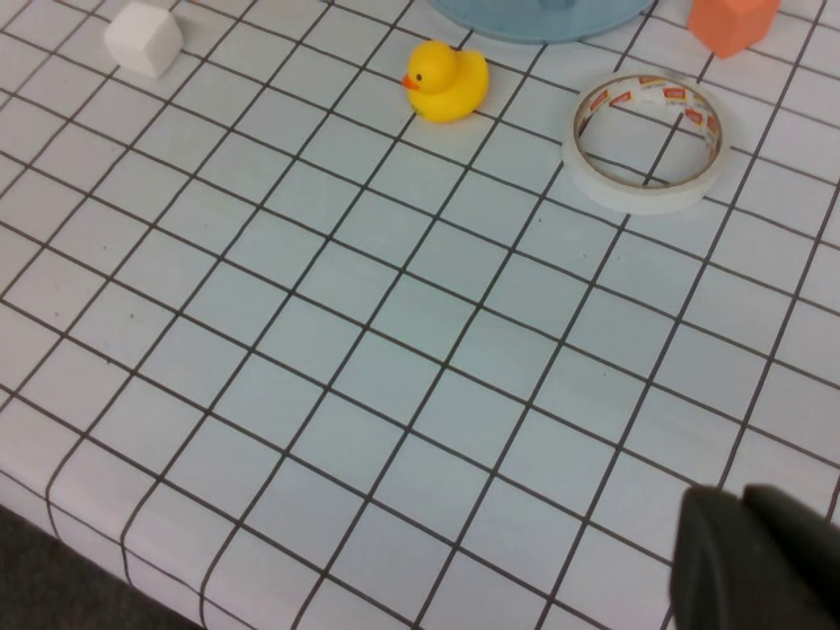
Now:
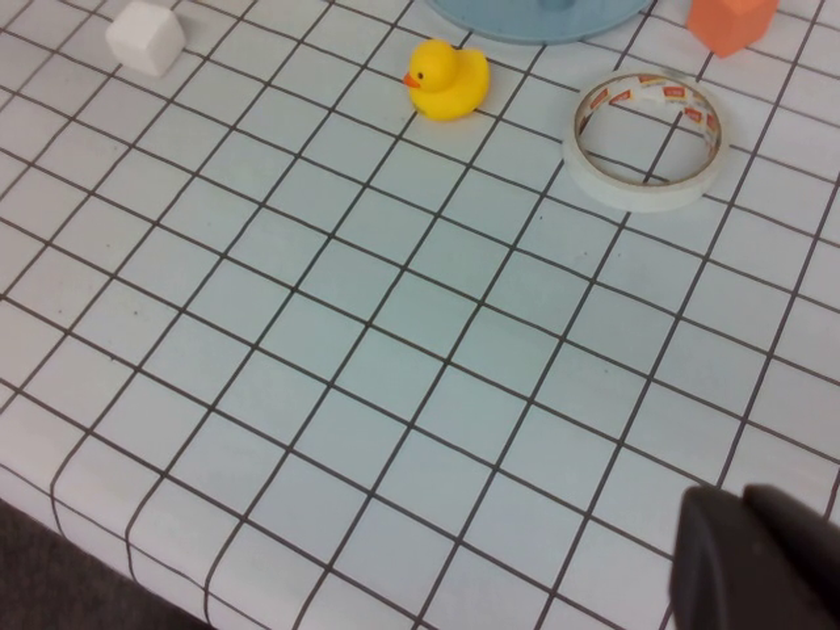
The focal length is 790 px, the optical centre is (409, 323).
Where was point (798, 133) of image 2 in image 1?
[800, 134]
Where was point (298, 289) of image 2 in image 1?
[295, 292]
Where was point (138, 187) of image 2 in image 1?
[135, 188]
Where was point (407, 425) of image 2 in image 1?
[404, 429]
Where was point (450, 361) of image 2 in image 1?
[448, 365]
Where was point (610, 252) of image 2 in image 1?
[610, 255]
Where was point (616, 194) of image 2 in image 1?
[615, 197]
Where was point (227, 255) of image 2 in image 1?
[224, 257]
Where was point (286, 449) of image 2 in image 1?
[283, 453]
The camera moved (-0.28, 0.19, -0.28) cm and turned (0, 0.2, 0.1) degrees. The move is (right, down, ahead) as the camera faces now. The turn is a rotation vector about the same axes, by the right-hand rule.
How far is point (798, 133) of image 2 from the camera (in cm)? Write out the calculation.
Same point in image 1: (800, 134)
Lens distortion: small
Corrected for the turn = (800, 134) rotated by (0, -0.2, -0.1) degrees = (796, 134)
Parallax in x = 796 - 798 = -2 px, too small to triangulate
Estimated depth ≈ 47.6 cm
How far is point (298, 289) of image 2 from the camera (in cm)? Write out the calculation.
Same point in image 1: (295, 292)
Lens distortion: small
Corrected for the turn = (295, 292) rotated by (0, -0.2, -0.1) degrees = (292, 292)
Parallax in x = 292 - 298 = -6 px, too small to triangulate
Estimated depth ≈ 44.6 cm
